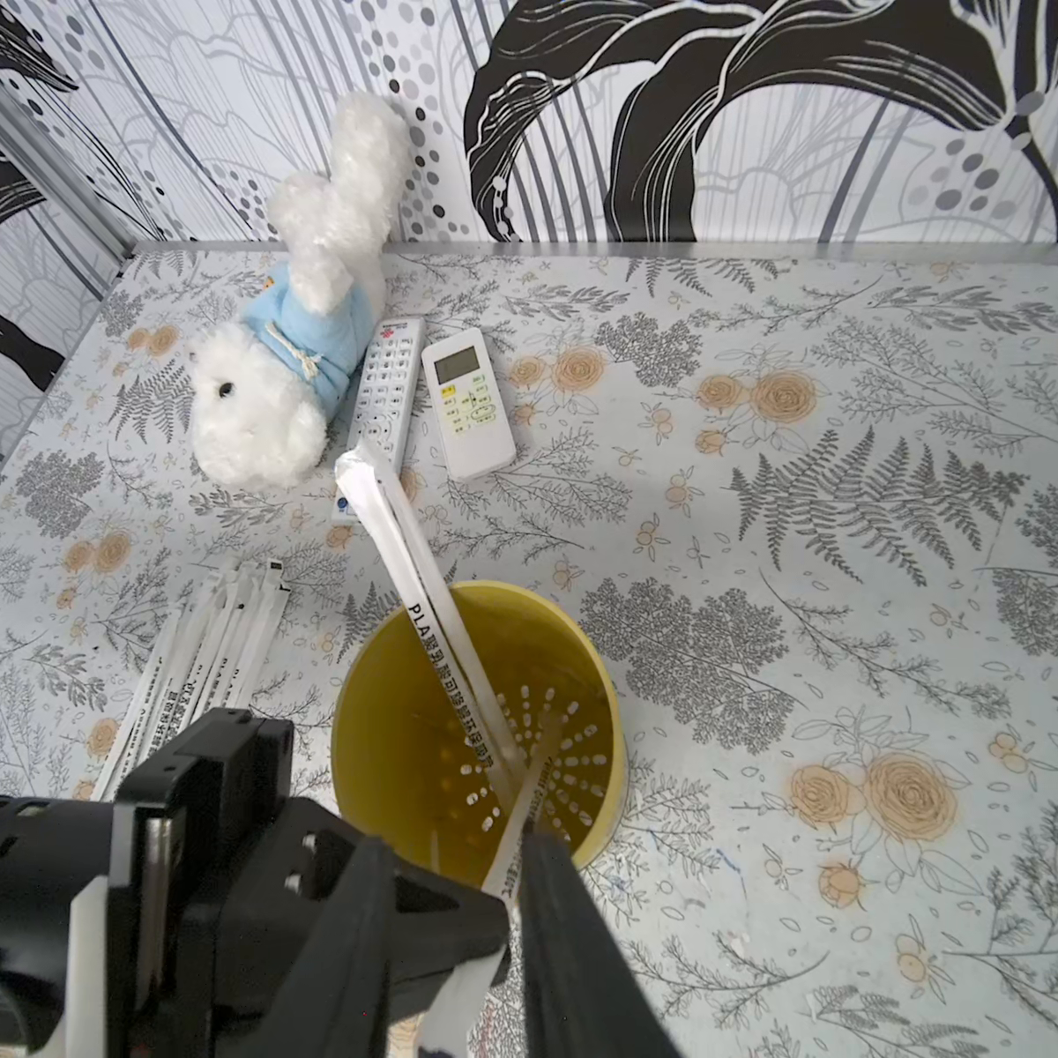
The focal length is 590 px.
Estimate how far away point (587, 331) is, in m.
0.480
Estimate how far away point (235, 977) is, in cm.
14.0
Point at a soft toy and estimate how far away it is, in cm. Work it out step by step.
Position in the image: (280, 361)
Opposite edges: (223, 484), (386, 104)
Size in pixels = √((386 - 223)² + (484 - 104)²) = 413 px
Physical size ≈ 30.4 cm
Distance = focal length × physical size / size in pixels = 590 × 30.4 / 413 = 43.4 cm
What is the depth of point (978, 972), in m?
0.270
